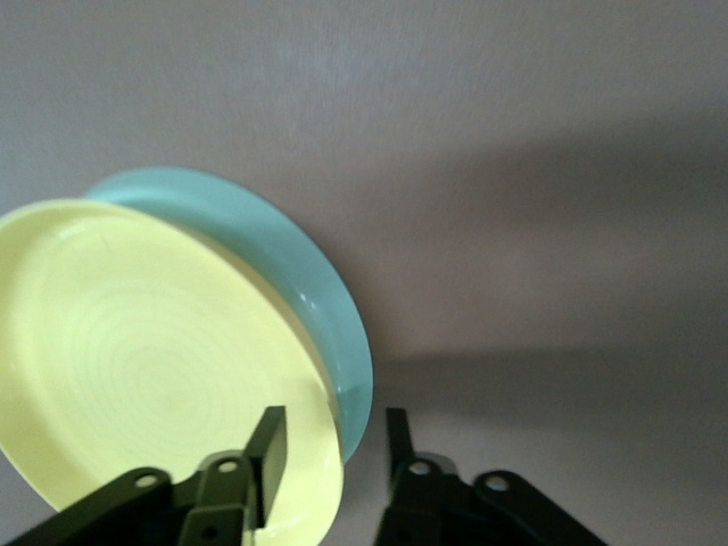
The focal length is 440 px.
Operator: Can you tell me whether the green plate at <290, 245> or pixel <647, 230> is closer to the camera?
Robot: pixel <647, 230>
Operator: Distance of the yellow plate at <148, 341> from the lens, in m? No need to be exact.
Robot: 0.20m
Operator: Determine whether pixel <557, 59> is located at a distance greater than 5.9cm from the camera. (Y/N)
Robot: Y
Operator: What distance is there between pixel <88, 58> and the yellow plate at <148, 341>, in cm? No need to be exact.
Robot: 12cm
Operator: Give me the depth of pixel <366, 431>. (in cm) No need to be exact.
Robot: 21cm
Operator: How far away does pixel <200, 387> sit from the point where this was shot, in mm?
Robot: 203mm
